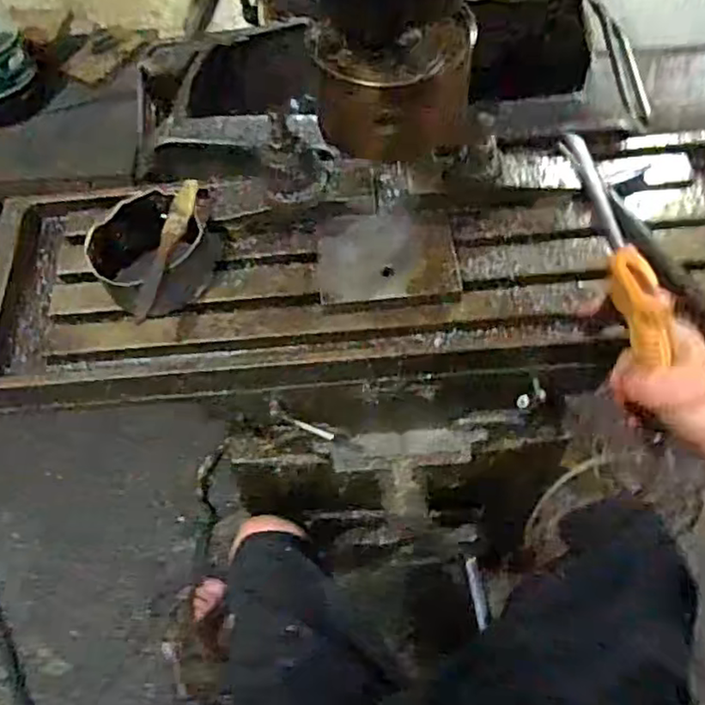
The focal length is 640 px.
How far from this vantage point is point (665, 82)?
1865mm

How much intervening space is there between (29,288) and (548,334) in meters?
0.51

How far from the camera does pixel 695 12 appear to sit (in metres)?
1.70

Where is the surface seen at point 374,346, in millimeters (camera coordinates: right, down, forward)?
(20, -5, 586)

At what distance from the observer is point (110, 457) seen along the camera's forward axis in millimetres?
1348

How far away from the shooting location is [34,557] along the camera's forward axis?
1333 mm

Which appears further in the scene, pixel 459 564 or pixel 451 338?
pixel 459 564

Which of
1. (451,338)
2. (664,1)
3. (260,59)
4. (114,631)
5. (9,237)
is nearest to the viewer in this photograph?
(451,338)

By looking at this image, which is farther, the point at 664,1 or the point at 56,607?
the point at 664,1

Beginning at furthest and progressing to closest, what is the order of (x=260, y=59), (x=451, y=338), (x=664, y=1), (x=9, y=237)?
(x=664, y=1) > (x=260, y=59) > (x=9, y=237) > (x=451, y=338)

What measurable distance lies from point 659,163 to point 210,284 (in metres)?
0.48

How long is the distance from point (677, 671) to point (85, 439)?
1.16 meters

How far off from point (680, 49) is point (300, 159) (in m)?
1.65

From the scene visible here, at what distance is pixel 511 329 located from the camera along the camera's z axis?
0.59 m

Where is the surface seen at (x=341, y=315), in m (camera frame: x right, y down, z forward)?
(-0.011, -0.034, 0.589)

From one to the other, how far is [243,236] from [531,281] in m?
0.28

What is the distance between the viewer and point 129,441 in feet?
4.46

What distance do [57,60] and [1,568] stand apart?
1.13m

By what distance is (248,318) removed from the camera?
603mm

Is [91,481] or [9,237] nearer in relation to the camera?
[9,237]

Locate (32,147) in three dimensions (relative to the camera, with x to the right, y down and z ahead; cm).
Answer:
(-74.7, -47.9, 148.2)

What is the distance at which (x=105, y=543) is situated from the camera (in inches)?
52.19

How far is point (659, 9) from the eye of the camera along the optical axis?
5.529 ft
